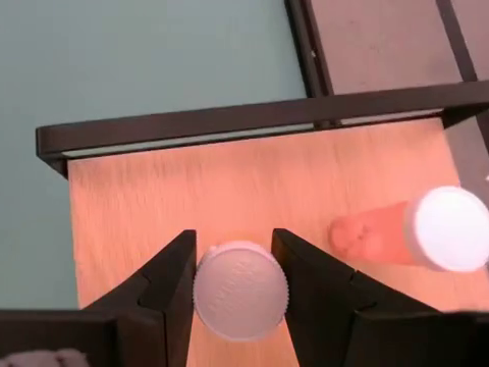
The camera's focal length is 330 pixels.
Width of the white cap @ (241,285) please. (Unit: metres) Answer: The real-world width of the white cap @ (241,285) is close to 0.024 m.
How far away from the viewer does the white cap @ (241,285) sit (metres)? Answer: The white cap @ (241,285) has a depth from the camera of 0.084 m.
